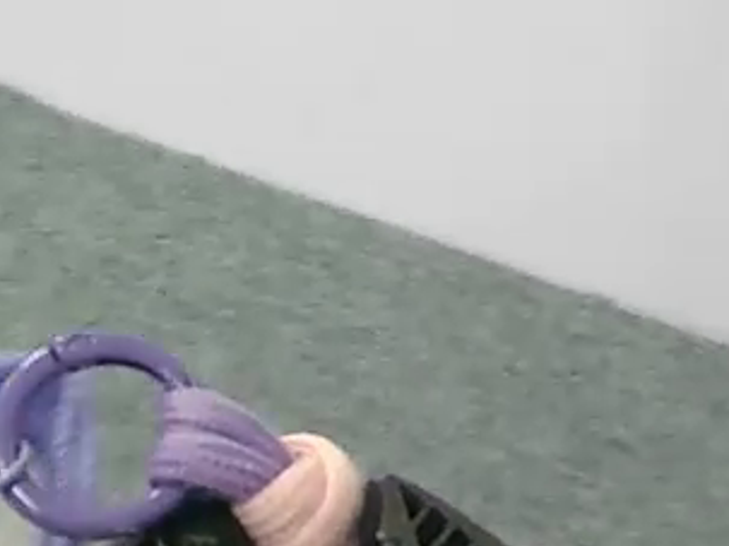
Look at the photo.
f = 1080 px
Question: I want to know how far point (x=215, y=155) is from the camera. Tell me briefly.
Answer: Approximately 0.552 metres.

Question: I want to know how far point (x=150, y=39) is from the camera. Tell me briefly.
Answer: Approximately 0.531 metres.

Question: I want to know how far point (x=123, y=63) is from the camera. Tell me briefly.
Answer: Approximately 0.543 metres.

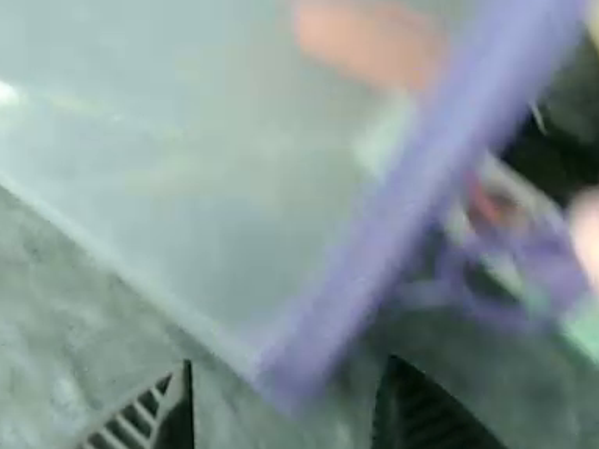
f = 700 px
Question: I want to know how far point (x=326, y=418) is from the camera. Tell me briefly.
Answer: Approximately 0.152 metres.

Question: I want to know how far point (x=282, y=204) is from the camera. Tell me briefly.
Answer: Approximately 0.158 metres.

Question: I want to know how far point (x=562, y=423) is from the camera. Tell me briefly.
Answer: Approximately 0.147 metres.

